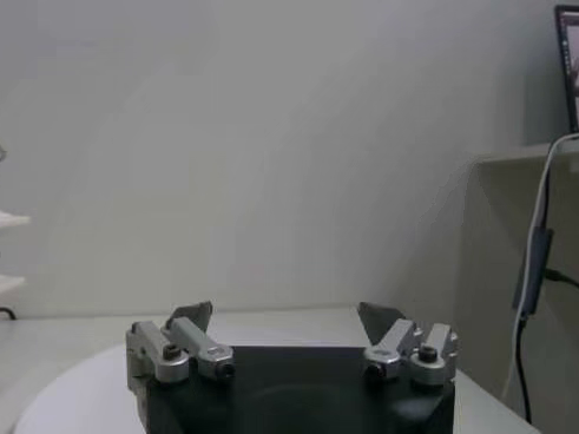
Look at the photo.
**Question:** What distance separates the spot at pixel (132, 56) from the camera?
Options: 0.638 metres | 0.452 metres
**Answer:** 0.638 metres

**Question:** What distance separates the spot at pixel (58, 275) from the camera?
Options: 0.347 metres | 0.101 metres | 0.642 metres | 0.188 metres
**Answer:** 0.642 metres

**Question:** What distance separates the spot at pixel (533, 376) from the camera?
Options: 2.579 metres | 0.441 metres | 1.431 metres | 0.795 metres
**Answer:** 0.795 metres

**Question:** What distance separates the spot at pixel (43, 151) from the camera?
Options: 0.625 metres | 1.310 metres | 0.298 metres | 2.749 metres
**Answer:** 0.625 metres

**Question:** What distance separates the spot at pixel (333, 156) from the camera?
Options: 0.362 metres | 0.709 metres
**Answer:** 0.709 metres

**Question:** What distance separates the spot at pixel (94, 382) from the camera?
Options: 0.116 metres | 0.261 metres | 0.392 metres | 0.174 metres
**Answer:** 0.392 metres

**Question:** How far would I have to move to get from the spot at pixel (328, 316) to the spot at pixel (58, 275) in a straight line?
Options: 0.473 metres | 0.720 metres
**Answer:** 0.473 metres

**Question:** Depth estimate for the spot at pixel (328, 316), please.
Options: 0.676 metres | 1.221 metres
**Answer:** 0.676 metres

